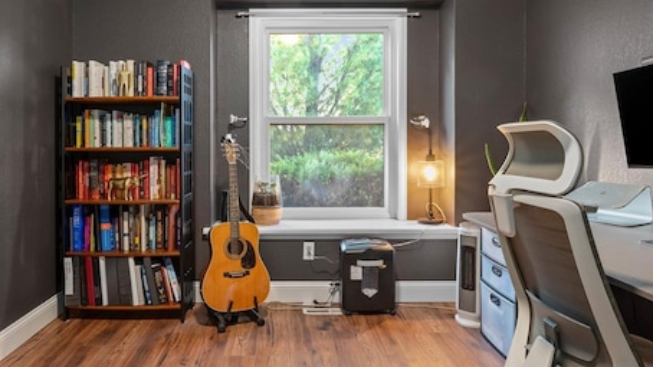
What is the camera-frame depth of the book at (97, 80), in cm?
300.0
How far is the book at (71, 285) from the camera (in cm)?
301.2
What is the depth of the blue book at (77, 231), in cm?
300.6
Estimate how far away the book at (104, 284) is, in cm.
302.5
